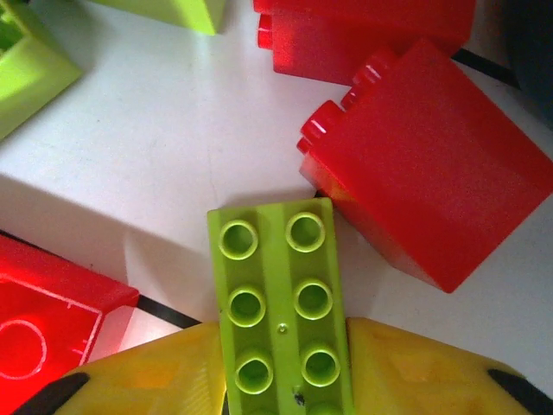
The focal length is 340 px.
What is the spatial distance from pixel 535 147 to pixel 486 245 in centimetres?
2.0

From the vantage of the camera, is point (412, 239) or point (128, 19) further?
point (128, 19)

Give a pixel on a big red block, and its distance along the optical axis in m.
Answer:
(433, 164), 0.063 m

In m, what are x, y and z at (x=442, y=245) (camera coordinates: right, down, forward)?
(0.031, 0.006, 0.063)

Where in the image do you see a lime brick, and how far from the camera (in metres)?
(281, 293), 0.083 metres

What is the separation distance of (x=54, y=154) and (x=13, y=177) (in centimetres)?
1.3

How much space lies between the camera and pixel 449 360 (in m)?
0.07

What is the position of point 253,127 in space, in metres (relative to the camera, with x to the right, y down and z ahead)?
(-0.006, -0.023, 0.094)

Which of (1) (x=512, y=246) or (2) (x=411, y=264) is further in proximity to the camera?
(1) (x=512, y=246)

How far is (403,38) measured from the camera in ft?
0.22

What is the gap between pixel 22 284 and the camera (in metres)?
0.07

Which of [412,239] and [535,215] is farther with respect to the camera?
[535,215]

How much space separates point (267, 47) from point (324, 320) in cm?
7.0

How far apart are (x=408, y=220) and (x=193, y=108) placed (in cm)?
6.4

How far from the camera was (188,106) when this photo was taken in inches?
3.71

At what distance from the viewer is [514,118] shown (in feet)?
0.31

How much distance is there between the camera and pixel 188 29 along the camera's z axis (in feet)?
0.31

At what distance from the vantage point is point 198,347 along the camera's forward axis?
73 mm

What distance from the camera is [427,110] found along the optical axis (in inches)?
2.49
